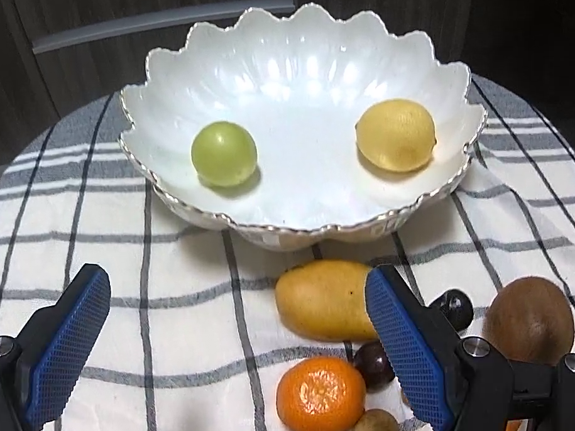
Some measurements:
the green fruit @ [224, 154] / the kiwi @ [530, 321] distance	22.3 cm
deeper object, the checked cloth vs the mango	the checked cloth
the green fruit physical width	4.7 cm
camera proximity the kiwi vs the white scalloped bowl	the kiwi
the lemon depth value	25.7 cm
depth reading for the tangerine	15.7 cm
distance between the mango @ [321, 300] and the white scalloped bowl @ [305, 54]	26.7 cm
